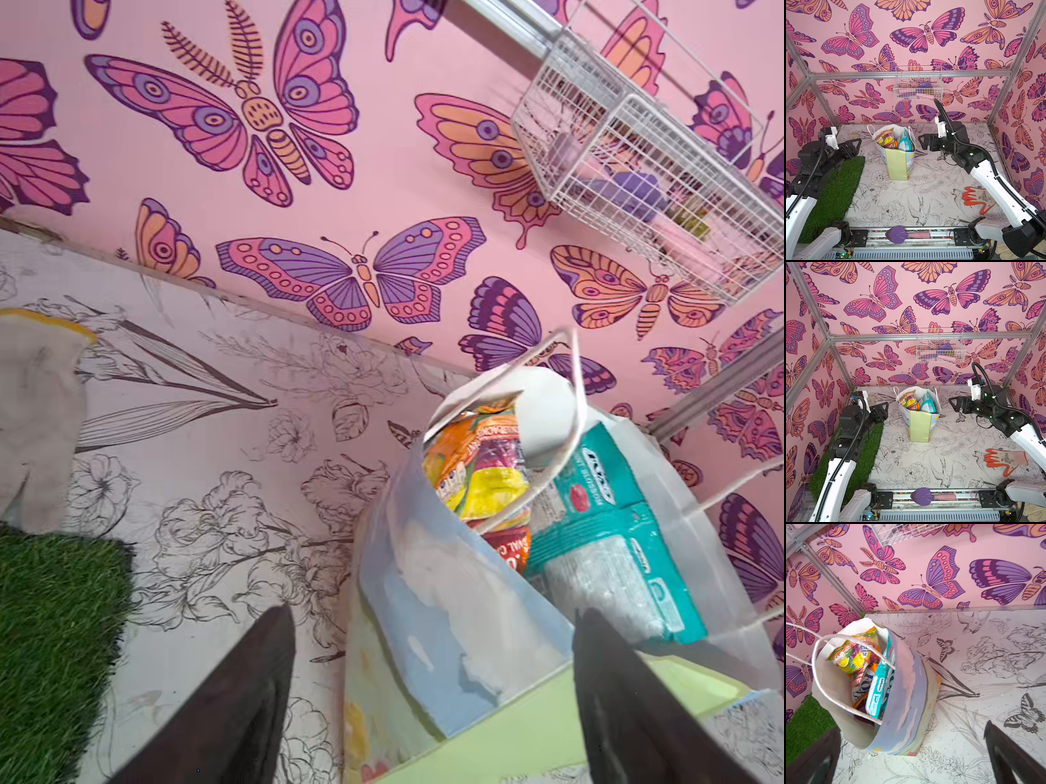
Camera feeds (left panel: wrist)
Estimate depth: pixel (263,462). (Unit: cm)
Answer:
About 46.8 centimeters.
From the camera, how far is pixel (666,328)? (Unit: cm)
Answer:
About 71.5 centimeters.
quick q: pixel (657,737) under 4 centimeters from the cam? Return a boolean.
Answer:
false
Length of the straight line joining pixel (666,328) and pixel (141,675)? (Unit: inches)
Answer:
roughly 31.8 inches
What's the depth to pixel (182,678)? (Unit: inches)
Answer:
Roughly 13.5 inches from the viewpoint.
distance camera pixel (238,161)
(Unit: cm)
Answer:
Pixel (238,161) sits about 48.8 centimeters away.
